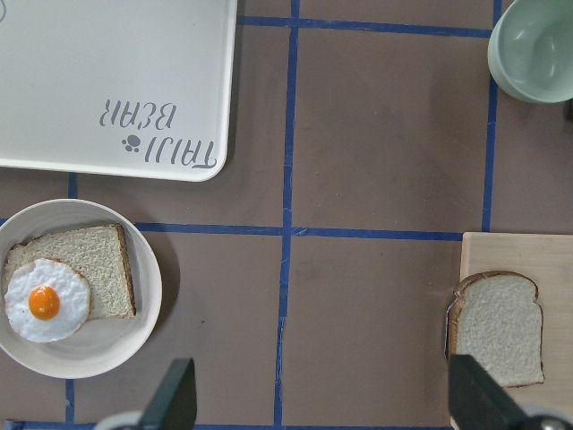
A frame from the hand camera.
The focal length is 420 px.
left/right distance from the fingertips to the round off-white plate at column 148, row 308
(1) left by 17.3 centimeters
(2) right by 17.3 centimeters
1
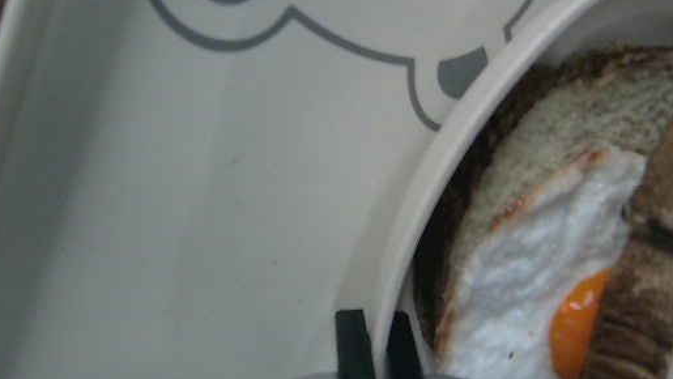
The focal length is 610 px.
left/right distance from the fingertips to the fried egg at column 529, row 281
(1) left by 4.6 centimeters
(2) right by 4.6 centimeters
2
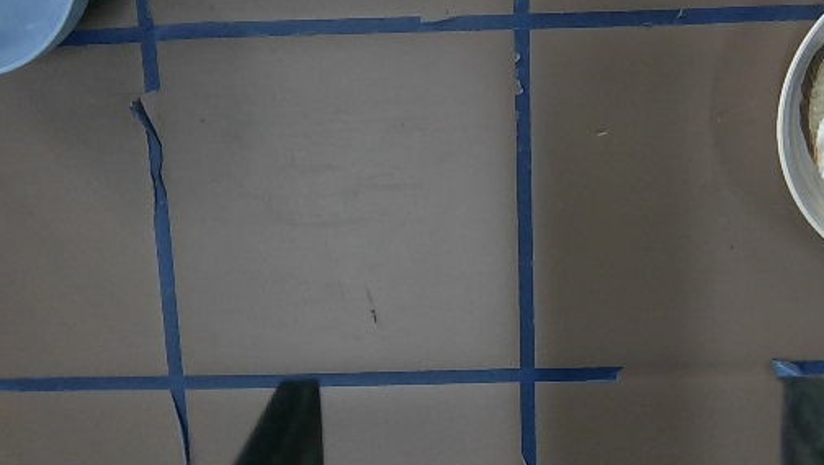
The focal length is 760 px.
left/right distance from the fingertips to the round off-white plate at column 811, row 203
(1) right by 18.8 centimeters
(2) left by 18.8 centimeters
1
